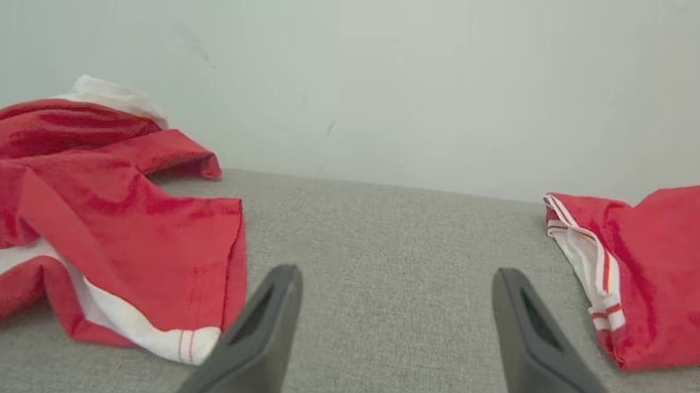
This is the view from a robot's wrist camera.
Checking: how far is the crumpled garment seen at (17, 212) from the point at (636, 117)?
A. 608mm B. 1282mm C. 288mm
A.

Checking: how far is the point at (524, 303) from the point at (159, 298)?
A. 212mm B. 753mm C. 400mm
A.

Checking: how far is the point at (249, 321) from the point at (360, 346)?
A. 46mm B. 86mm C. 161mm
C.

